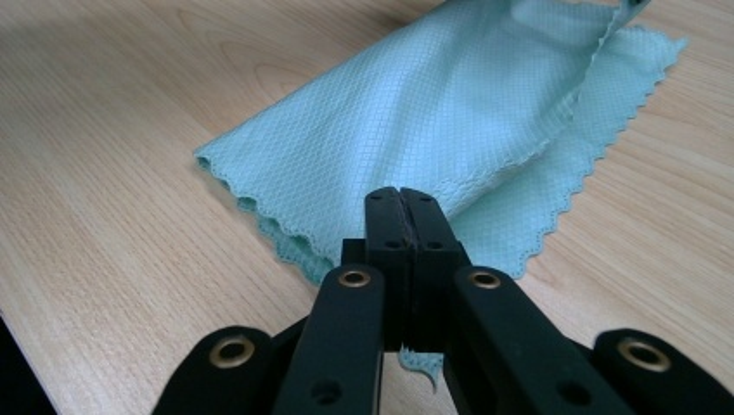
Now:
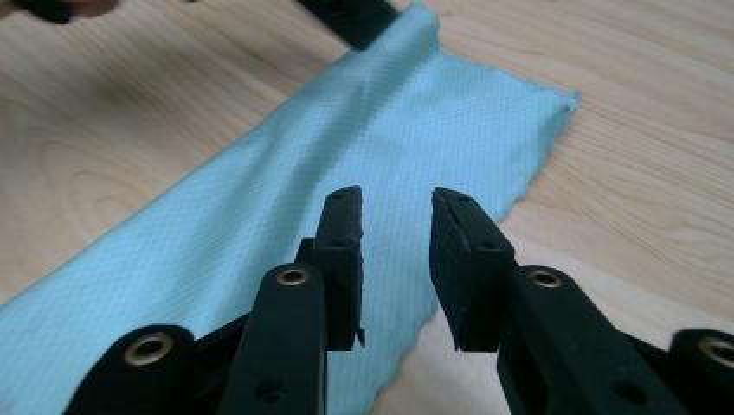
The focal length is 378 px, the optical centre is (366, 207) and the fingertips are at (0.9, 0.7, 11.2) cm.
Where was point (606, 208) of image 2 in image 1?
[718, 123]
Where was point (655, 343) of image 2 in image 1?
out of view
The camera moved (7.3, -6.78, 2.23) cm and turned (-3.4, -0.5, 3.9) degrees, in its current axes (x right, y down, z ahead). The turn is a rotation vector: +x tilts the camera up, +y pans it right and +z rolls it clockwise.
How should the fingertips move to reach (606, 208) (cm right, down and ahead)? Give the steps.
Match in image 1: (718, 123)
Lens distortion: small
Without the rotation = (718, 123) rotated by (3.4, 0.5, -3.9) degrees = (723, 74)
Parallax in y = 74 − 208 = -134 px
Pixels from centre = 74 − 207 = -133 px
Depth = (focal length × move down − pixels from centre × move ahead) / parallax = (378 × (-6.78) − (-133) × 2.23) / (-134) = (-2562.84 − (-296.59)) / (-134) = -2266.25 / (-134) = 16.9 cm
Right of the camera ≈ 10.9 cm
Down from the camera ≈ 0.1 cm
Offset = (right, down, depth) − fingertips = (10.9, 0.1, 16.9) − (0.9, 0.7, 11.2) = (10.0, -0.6, 5.7) cm
Would the fingertips close on that exact spot? no
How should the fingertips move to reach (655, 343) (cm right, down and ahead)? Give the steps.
Match in image 1: out of view, so can't triangulate
Depth by eye ≈ 13.5 cm
Right of the camera = (x − centre x) × depth / focal length = (655 − 366) × 13.5 / 378 = 10.3 cm
Down from the camera = (y − centre y) × depth / focal length = (343 − 207) × 13.5 / 378 = 4.9 cm
Offset = (right, down, depth) − fingertips = (10.3, 4.9, 13.5) − (0.9, 0.7, 11.2) = (9.4, 4.2, 2.3) cm
Would the fingertips close on that exact spot? no
